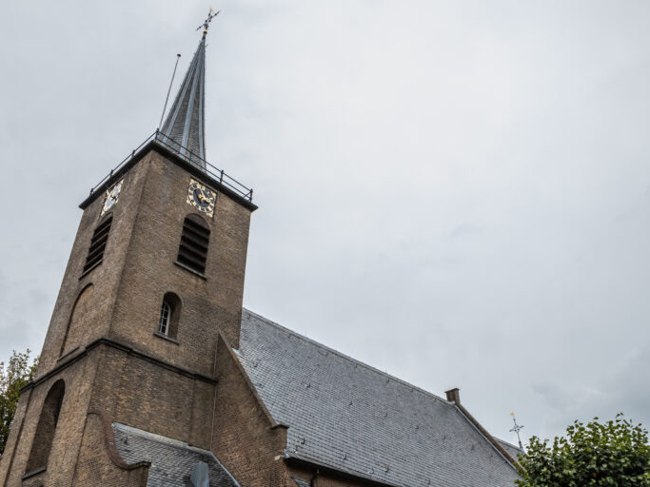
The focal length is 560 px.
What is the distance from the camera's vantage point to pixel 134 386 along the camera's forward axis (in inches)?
664

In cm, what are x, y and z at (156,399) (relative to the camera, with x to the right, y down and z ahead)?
(-525, 484, 1725)

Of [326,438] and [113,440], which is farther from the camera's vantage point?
[326,438]

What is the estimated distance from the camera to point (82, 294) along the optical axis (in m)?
20.3

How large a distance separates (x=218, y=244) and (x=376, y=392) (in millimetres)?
9853

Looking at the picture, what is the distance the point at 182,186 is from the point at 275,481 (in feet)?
40.2

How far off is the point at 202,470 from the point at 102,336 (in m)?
5.21

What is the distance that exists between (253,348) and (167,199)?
6.64 metres

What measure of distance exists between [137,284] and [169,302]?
1629 mm

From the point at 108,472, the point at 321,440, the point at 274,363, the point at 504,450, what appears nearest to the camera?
the point at 108,472

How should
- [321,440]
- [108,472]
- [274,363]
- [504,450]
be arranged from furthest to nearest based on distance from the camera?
1. [504,450]
2. [274,363]
3. [321,440]
4. [108,472]

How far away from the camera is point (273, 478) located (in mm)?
14931

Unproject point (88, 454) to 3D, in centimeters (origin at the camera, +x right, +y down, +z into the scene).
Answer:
(-645, 573, 1505)

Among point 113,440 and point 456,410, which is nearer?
point 113,440

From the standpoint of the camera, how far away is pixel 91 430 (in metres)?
15.2

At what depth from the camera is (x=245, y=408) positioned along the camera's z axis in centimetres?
1724

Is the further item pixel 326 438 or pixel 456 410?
pixel 456 410

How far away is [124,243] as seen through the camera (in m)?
19.4

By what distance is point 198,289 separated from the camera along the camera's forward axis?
20682 mm

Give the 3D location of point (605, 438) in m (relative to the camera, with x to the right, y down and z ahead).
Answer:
(7.26, 5.04, 14.47)

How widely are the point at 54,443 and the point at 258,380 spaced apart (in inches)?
251

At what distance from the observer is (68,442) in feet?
52.0

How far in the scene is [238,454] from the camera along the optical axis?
16.5 m
